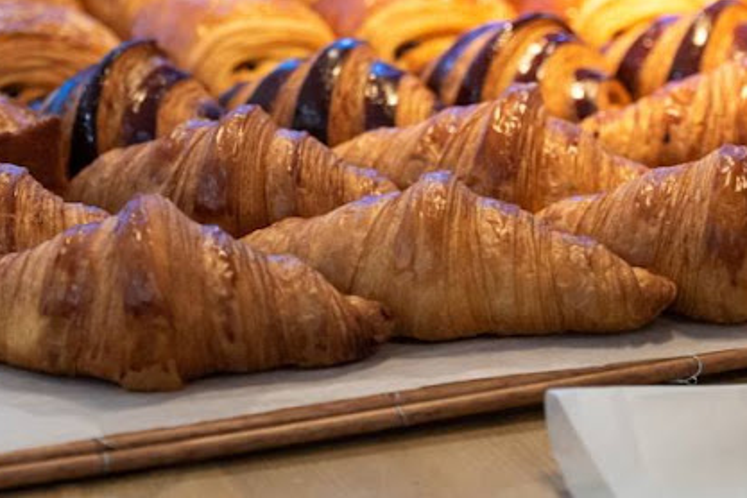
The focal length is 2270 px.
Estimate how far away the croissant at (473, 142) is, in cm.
87.4
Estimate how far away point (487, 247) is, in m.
0.806
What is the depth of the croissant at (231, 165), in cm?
85.7
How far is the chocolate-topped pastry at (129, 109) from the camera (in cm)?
94.5
